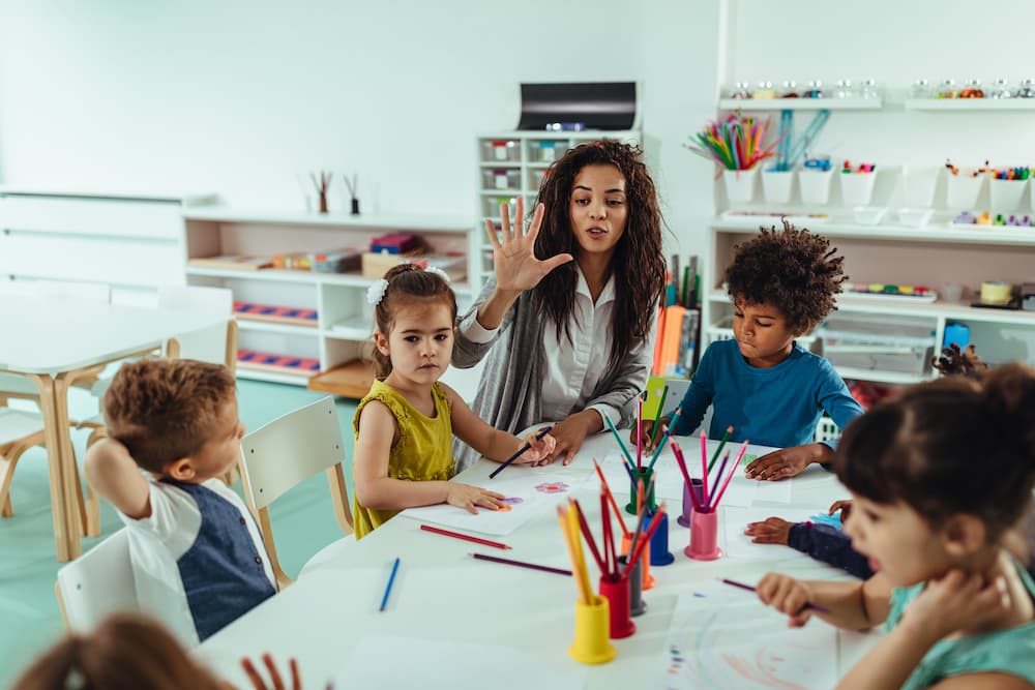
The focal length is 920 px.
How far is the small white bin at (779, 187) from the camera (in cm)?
379.1
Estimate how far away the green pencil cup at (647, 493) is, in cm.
147.3
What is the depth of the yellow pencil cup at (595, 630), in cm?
109.3
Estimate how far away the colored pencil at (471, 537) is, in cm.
144.4
